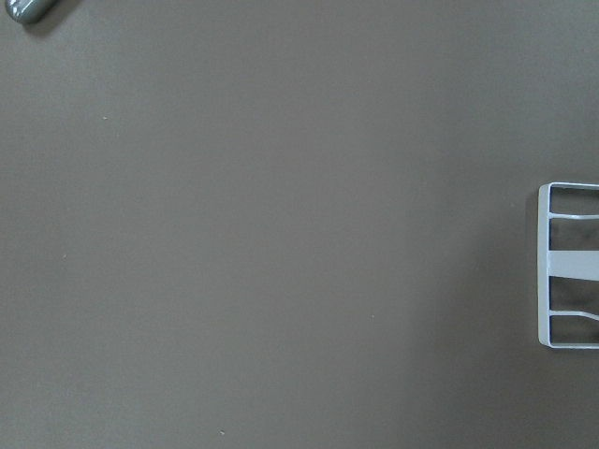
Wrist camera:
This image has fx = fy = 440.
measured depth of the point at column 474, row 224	35.7 cm
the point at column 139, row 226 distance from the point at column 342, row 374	20.1 cm
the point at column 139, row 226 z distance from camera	35.1 cm
